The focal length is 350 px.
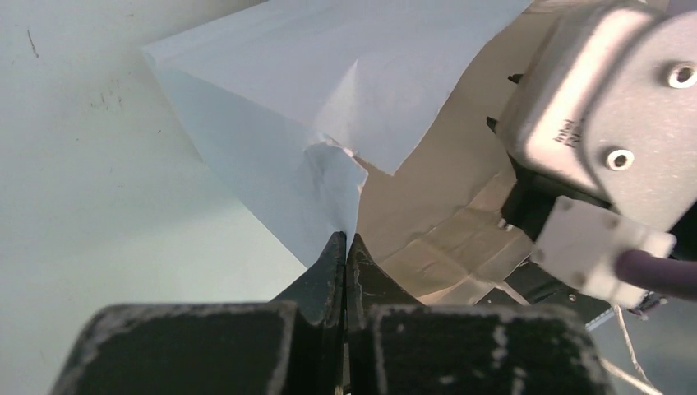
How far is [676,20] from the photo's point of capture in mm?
73

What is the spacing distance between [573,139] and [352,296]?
66mm

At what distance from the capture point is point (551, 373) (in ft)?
0.097

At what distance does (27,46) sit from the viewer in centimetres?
30.5

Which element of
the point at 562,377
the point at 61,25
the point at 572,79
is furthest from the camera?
the point at 61,25

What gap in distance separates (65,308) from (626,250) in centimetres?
37.0

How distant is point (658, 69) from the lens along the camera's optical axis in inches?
3.00

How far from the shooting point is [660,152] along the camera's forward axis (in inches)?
3.19

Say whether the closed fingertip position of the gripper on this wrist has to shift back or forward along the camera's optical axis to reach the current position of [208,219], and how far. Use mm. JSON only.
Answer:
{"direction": "forward", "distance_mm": 184}

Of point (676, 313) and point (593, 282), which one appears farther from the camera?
point (676, 313)

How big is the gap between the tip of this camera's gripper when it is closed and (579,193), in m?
0.087

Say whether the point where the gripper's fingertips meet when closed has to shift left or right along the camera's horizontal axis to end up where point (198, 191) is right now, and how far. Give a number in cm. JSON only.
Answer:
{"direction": "left", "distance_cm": 14.3}

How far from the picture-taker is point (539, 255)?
94 millimetres

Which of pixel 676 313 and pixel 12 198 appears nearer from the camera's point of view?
pixel 12 198

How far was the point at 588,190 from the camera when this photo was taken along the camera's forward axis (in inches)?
3.49

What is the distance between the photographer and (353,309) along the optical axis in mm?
75

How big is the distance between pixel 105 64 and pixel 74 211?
0.450ft

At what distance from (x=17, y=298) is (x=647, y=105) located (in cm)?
39.7

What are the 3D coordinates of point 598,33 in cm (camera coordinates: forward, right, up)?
(7.8, 5.5, 3.7)

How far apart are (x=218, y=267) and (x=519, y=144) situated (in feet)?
0.996

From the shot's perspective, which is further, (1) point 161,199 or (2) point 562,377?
(1) point 161,199

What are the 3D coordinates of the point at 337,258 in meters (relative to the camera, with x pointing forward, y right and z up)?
(0.111, -0.004, -0.019)

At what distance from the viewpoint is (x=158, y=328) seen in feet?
0.106

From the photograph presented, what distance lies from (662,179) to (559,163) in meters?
0.023

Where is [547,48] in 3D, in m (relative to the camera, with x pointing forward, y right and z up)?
(0.091, 0.052, 0.039)

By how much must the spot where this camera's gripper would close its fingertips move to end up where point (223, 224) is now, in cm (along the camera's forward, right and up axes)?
(18.8, -11.9, -0.7)

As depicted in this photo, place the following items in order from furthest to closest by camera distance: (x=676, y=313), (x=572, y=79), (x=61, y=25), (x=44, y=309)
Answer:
1. (x=676, y=313)
2. (x=61, y=25)
3. (x=44, y=309)
4. (x=572, y=79)
